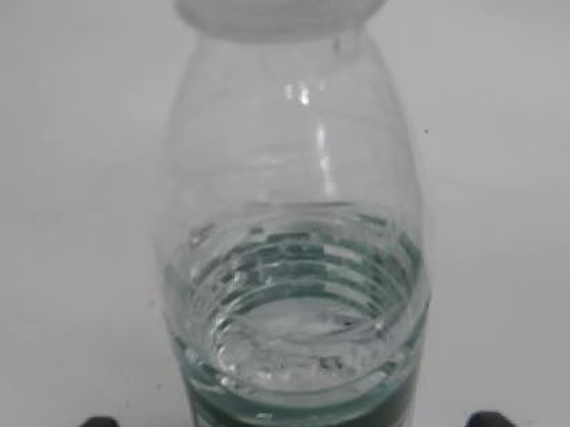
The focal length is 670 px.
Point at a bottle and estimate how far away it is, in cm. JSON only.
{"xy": [317, 374], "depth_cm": 13.9}
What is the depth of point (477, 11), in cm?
43.3
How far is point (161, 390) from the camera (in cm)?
24.5
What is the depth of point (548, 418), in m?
0.228
